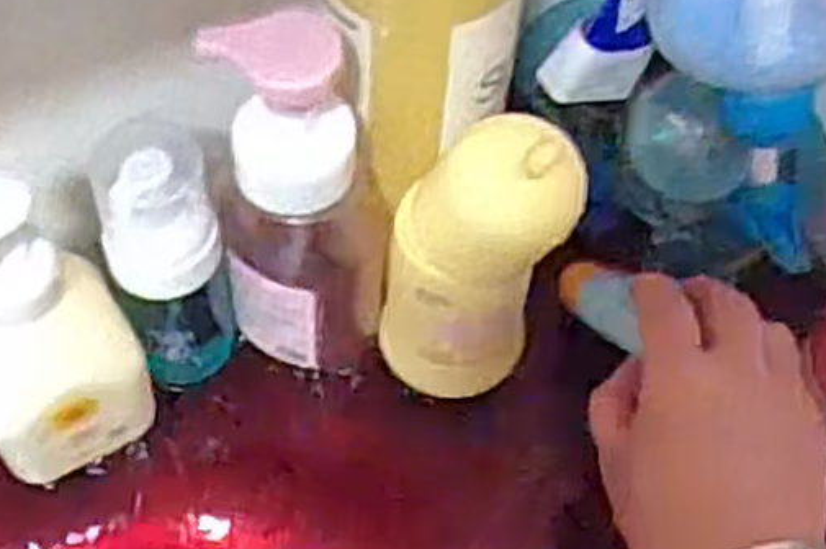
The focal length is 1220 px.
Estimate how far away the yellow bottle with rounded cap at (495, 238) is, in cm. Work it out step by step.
Edge pixels: (532, 115), (414, 391)
Actual size ≈ 11.5 cm
Size in pixels = sqrt((532 - 414)^2 + (391 - 115)^2) = 300 px
Depth = focal length * actual size / size in pixels = 1220 * 11.5 / 300 = 46.8 cm
